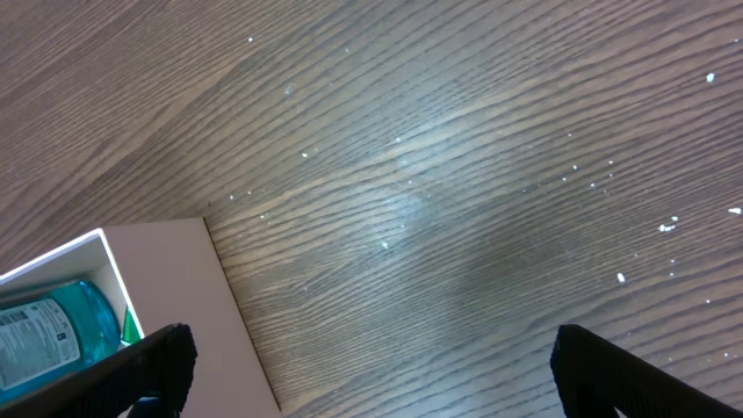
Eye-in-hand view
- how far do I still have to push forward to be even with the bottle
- Approximately 6.4 inches.
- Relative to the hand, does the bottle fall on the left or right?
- Left.
